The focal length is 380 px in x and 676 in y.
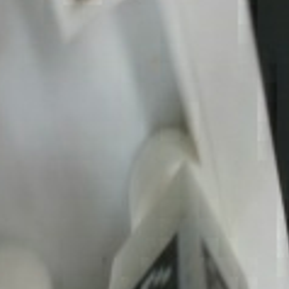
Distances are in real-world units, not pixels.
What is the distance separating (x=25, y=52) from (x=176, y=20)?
0.059 metres

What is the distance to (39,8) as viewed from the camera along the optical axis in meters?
0.142

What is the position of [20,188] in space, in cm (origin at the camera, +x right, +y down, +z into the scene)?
(-4.8, 1.0, 15.2)

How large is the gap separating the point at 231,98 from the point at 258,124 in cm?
1.1

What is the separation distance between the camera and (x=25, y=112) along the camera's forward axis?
0.484 feet

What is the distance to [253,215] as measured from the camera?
132mm

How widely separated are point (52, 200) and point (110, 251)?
0.087ft

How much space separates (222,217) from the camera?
132 millimetres

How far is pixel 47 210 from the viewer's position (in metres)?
0.154

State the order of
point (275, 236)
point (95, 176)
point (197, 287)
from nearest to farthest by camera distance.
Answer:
point (197, 287) → point (275, 236) → point (95, 176)

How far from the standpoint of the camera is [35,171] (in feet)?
0.496

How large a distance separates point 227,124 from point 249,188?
0.015m

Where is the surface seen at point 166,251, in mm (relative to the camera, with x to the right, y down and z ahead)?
(6, 16, 99)

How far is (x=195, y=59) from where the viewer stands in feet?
0.398

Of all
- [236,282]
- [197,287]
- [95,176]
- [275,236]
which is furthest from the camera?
[95,176]

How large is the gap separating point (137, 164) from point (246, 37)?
5.3cm

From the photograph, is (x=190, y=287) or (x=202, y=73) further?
(x=202, y=73)

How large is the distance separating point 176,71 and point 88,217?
48mm

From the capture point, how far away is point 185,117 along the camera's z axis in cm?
15.3

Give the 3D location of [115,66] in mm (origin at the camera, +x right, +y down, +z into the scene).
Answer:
(-11, -17, 148)

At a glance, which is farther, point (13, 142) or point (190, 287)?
point (13, 142)

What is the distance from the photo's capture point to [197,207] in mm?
105
